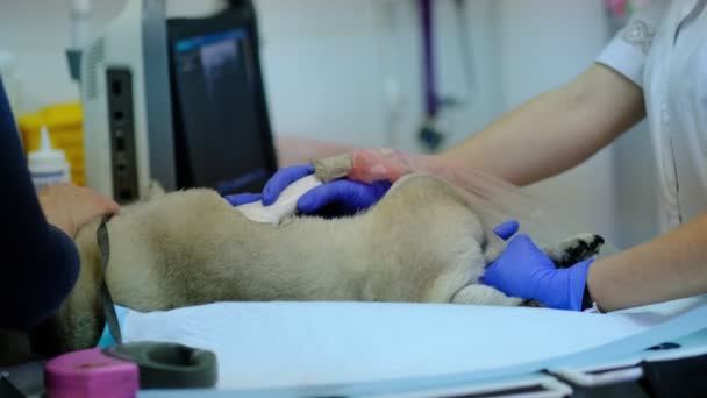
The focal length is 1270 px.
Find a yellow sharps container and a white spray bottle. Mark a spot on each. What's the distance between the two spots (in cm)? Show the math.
Yellow sharps container: pixel (59, 134), depth ≈ 189.8 cm
White spray bottle: pixel (48, 164), depth ≈ 176.5 cm
Difference in the image plane ≈ 5.1 cm
Depth difference = 189.8 − 176.5 = 13.3 cm
Total distance = √(difference in the image plane² + depth difference²) = √(5.1² + 13.3²) = 14.2 cm
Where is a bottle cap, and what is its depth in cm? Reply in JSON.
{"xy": [47, 155], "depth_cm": 177.0}
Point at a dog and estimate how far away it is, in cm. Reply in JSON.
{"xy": [288, 258], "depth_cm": 135.2}
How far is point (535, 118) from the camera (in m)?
1.744
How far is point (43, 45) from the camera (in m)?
2.087
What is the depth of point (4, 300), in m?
1.169
